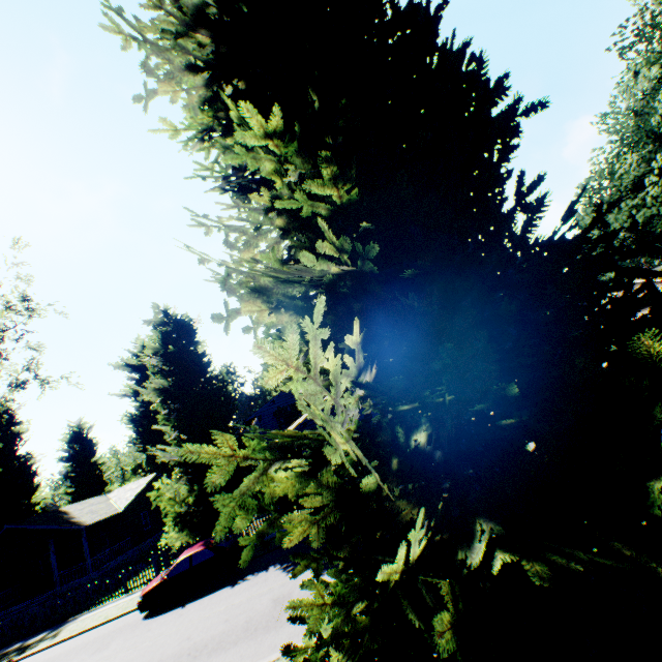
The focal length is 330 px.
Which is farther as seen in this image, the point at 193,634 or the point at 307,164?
the point at 193,634

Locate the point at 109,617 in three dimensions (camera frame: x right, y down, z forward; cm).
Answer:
(-1073, 1382, 1600)

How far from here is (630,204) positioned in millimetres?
22750

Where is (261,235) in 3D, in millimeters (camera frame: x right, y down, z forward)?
(-1278, -1751, 6059)

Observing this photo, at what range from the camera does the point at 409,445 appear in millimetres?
3682

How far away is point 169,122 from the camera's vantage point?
5797 millimetres

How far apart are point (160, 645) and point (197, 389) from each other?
13.1m

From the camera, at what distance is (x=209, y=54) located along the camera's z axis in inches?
200

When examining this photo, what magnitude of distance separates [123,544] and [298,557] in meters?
34.6

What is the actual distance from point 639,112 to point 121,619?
46.7m

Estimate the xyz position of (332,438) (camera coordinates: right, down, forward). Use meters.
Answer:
(0.01, 0.78, 2.42)

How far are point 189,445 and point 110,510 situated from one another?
1365 inches

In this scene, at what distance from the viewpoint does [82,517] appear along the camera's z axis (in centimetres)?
2684

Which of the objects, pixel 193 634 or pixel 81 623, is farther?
pixel 81 623

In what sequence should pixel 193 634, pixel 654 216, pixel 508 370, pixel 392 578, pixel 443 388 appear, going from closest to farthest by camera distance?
1. pixel 392 578
2. pixel 508 370
3. pixel 443 388
4. pixel 193 634
5. pixel 654 216

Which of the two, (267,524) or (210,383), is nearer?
(267,524)

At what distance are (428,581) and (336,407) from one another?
90.9 inches

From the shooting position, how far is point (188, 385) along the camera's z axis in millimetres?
20766

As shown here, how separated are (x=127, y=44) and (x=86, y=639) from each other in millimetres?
21642

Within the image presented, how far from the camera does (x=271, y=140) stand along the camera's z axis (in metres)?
3.82

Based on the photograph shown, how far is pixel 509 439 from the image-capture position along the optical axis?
348 cm

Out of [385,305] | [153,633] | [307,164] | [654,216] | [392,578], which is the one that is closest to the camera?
[392,578]

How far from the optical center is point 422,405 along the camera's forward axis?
5.39 metres
